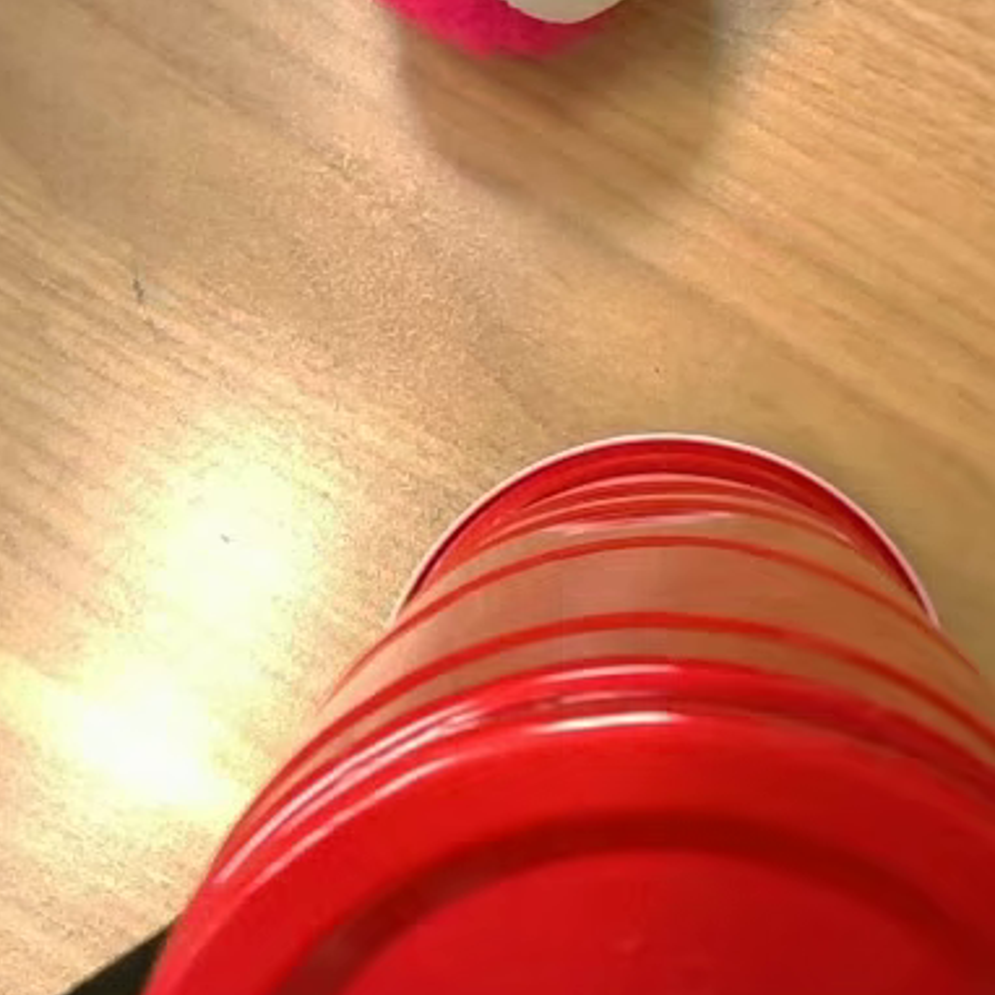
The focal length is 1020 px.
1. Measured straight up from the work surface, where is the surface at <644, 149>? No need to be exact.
approx. 0 in
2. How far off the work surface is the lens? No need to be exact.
approx. 7 in
